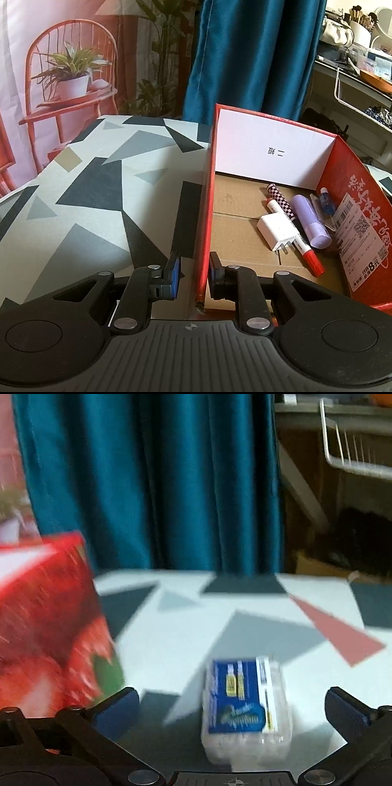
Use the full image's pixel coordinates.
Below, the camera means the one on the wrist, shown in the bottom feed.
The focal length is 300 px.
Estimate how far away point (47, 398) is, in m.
0.297
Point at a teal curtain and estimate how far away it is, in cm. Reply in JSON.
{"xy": [146, 459], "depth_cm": 39.5}
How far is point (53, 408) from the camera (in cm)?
31.1
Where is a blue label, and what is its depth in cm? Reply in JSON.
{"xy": [247, 712], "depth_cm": 18.1}
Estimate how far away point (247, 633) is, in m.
0.299
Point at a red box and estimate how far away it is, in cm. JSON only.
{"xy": [18, 620], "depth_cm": 12.5}
